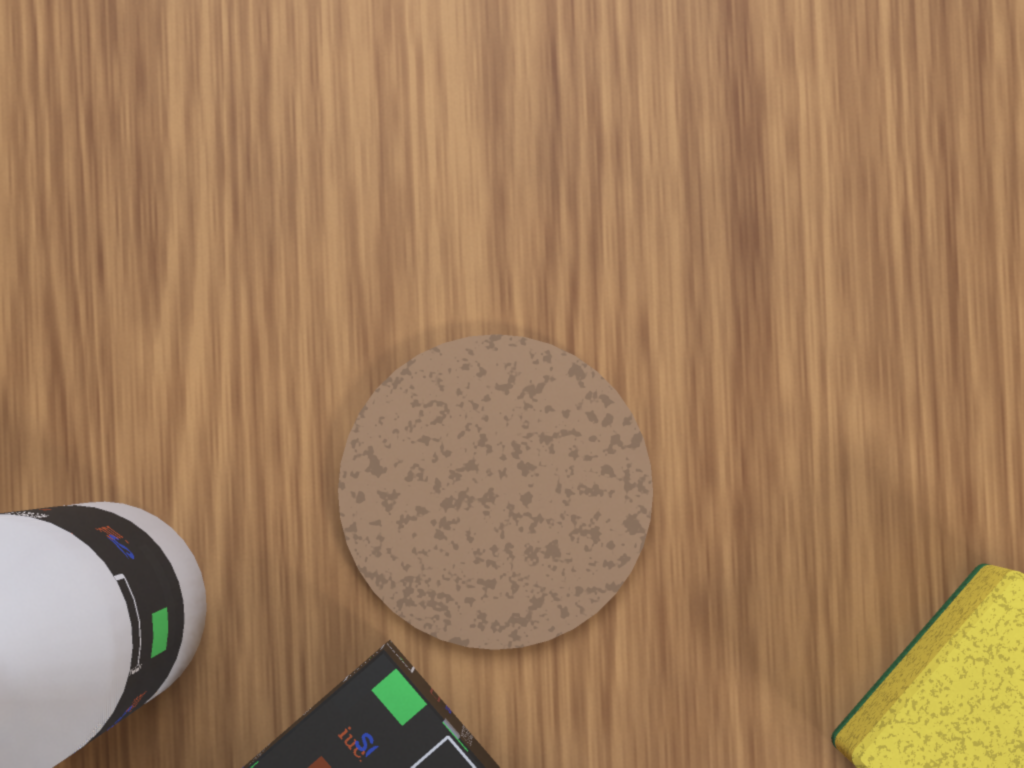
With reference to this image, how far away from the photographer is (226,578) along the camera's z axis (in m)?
0.589

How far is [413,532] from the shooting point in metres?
0.585

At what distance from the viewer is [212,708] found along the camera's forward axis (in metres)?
0.588

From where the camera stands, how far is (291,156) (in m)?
0.593

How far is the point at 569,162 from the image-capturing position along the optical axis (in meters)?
0.593

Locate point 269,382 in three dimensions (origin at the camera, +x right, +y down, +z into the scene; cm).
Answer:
(-7.0, 0.0, 59.1)

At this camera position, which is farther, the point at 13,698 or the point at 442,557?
the point at 442,557

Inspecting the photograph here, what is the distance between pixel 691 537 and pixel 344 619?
0.335 ft

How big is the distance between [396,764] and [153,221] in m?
0.170

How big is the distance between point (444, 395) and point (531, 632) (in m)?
0.072

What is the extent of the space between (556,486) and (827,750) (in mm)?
108

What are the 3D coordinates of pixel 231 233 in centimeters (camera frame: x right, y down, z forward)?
(-8.1, -4.3, 59.2)

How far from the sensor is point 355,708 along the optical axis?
1.829 ft

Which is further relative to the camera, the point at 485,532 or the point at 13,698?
the point at 485,532

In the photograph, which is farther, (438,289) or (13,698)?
(438,289)

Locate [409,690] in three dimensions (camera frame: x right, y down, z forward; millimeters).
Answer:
(-28, 83, 558)

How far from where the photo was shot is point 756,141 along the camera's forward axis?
1.946 feet

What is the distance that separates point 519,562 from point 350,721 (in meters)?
0.067

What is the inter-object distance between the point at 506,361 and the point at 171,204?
0.351ft

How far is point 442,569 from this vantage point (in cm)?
58.5

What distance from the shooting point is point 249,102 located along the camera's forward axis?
0.594 metres
